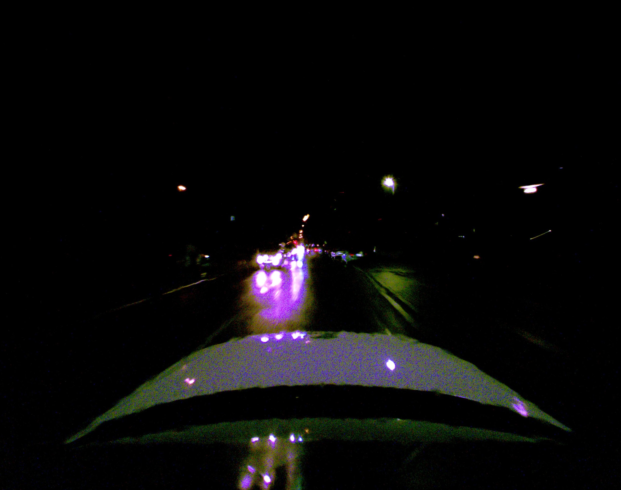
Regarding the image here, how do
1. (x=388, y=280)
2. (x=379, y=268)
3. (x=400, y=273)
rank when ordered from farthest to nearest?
(x=379, y=268), (x=400, y=273), (x=388, y=280)

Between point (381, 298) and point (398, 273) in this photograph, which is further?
point (398, 273)

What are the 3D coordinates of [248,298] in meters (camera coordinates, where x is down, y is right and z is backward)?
(1.63, -1.98, -6.99)

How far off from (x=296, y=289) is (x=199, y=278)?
6.00 m

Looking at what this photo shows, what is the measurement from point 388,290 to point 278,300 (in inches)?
143

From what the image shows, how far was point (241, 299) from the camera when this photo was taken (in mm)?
6889

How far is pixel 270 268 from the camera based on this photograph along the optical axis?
17.3 m

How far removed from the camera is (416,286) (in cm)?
844

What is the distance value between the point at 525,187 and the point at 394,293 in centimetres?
1298

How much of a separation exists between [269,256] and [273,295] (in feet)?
33.8

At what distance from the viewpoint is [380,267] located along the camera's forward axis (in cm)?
1777

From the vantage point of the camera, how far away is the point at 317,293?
24.7 ft

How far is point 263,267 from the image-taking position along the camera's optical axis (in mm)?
17253

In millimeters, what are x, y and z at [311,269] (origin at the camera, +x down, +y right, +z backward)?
(1764, -214, -16324)

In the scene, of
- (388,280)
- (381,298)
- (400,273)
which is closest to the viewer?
(381,298)

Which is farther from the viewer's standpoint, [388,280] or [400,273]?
[400,273]

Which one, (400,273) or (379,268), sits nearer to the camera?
(400,273)

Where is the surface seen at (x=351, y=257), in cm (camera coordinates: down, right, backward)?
(126, 339, -2134)

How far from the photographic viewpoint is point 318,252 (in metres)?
65.5

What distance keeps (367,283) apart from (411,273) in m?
4.65

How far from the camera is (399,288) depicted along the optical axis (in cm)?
786

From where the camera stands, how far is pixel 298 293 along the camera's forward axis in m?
7.80

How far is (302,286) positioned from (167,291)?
16.5 ft
